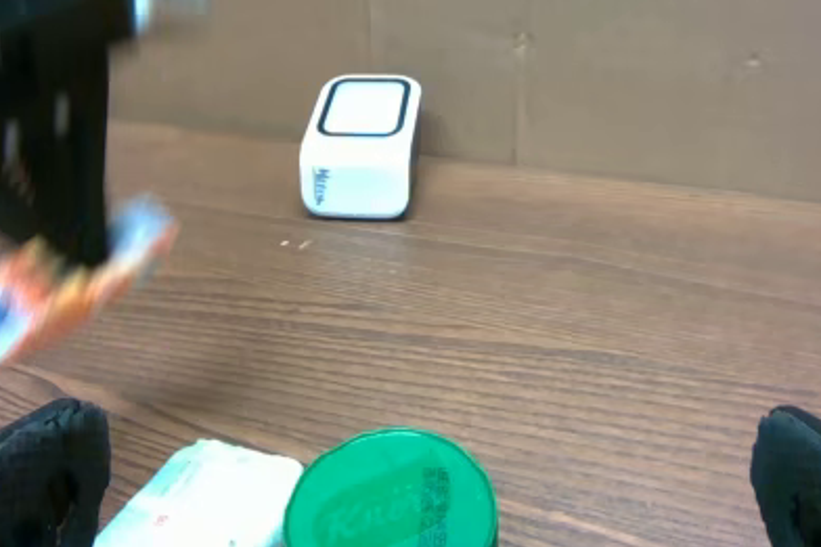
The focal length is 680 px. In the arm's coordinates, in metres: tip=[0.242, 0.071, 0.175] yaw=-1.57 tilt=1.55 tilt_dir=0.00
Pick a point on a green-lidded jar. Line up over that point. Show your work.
Green-lidded jar: at (392, 506)
Going straight down, the gripper lands: below the picture
Offset right in the picture ~ -0.014 m
Offset up in the picture ~ 0.074 m
Picture right, in the arm's axes = (cos(yaw), sin(yaw)) = (cos(-1.57), sin(-1.57)) = (0.001, -1.000)
Picture up, in the arm's axes = (-sin(yaw), cos(yaw)) = (1.000, 0.001)
Move = offset right * picture right + offset up * picture up = -0.014 * (0.001, -1.000) + 0.074 * (1.000, 0.001) = (0.074, 0.014) m
New position = tip + move = (0.242, 0.071) + (0.074, 0.014) = (0.316, 0.085) m
Length of the move = sqrt(0.074**2 + 0.014**2) = 0.075 m
Lined up to begin with (within 0.02 m)? 0.075 >= 0.02, so no
